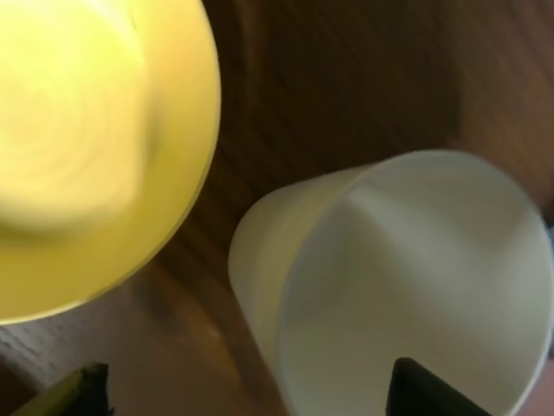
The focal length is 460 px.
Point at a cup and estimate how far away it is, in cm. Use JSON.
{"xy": [327, 275], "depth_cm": 18.8}
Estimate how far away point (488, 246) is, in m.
0.125
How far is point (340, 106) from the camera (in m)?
0.182
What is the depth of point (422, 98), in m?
0.191
